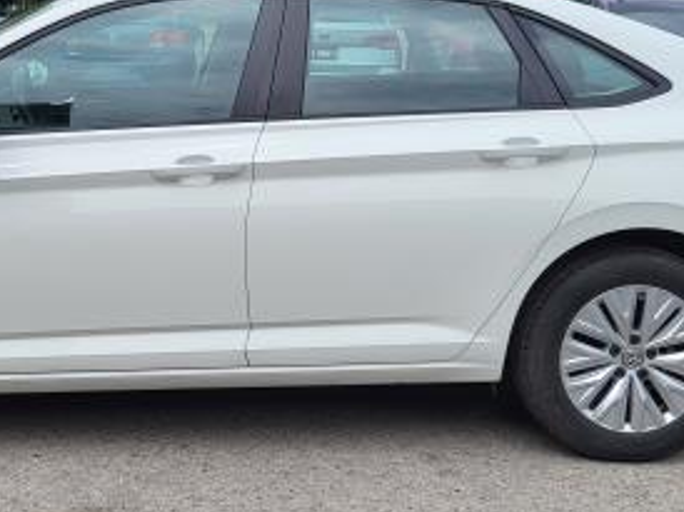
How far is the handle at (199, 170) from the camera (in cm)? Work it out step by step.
Edges: (152, 171), (247, 168)
Physical span ~ 26.6 cm
Span in the image = sqrt((247 - 152)**2 + (171 - 168)**2) = 95 px
Focal length ~ 1200 px
Depth = focal length * physical span / span in the image = 1200 * 26.6 / 95 = 336.0 cm
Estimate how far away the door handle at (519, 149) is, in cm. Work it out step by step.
Edges: (479, 152), (570, 148)
Physical span ~ 25.5 cm
Span in the image = sqrt((570 - 479)**2 + (152 - 148)**2) = 91 px
Depth = focal length * physical span / span in the image = 1200 * 25.5 / 91 = 336.3 cm
